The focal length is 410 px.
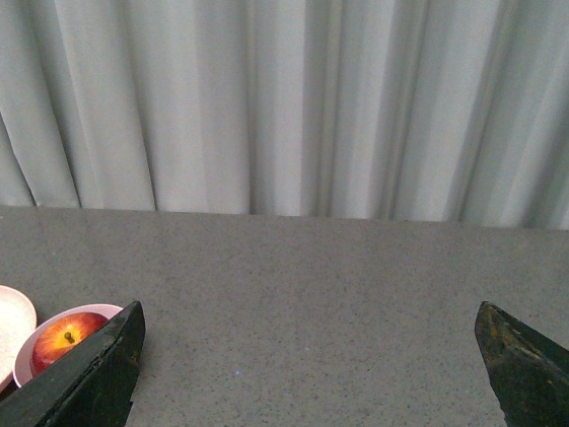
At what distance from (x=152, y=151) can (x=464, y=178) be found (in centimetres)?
55.1

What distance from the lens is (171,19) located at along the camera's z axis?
0.58 m

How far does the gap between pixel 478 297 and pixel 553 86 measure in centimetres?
34.0

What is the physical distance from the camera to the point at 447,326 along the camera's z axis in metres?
0.50

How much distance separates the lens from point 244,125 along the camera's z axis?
667mm

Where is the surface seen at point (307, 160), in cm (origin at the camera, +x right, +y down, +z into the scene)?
(4.0, -9.0, 69.9)

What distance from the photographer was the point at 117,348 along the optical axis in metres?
0.08

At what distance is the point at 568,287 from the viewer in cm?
58.0

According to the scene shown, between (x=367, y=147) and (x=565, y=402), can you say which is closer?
(x=565, y=402)

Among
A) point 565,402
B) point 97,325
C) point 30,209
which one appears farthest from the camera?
point 30,209

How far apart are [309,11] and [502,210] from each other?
481 mm

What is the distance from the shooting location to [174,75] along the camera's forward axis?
62.2 centimetres

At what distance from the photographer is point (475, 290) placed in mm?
568

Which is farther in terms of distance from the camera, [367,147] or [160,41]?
[367,147]

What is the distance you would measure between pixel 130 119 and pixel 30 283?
0.967 feet

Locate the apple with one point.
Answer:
[67, 341]

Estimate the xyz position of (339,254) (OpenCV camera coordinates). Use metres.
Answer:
(0.086, 0.064, 0.640)

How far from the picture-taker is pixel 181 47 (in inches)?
23.48
